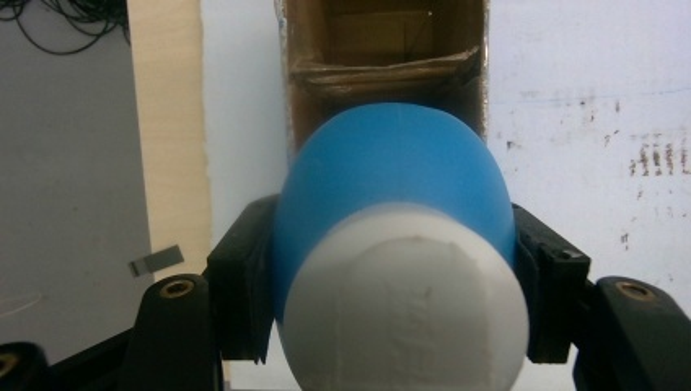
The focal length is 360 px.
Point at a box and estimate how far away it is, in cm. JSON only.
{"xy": [375, 51], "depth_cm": 33.7}
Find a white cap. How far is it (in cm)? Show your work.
Location: (406, 318)
Edges: (289, 297), (522, 297)
Size in the image = 522 − 289 = 233 px
True size ≈ 4.1 cm
Depth = focal length × true size ÷ size in the image = 360 × 4.1 ÷ 233 = 6.3 cm
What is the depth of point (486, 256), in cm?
6.1
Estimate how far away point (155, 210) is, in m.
0.402
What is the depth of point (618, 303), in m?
0.065
